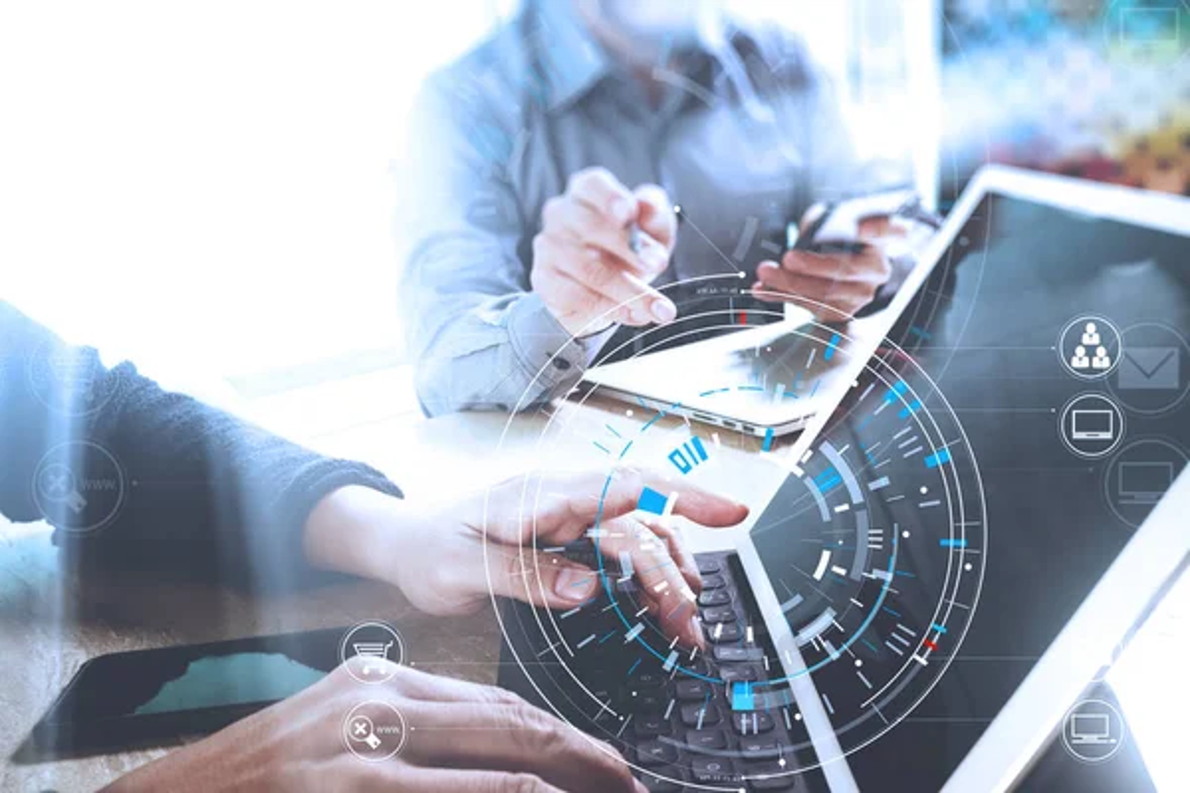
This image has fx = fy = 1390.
Operator: How far is point (631, 270) from me, looking through this camera?
Robot: 54.3 cm
Operator: Tell me how far into the scene the smartphone located at (177, 692) sits, measured from the camera.
Robot: 56.6 cm
Operator: From this vantage point, how far off is point (812, 534)?
Robot: 54.5 cm
Operator: Measure point (631, 270) to the smartphone located at (177, 692), straight line.
Robot: 25.1 cm
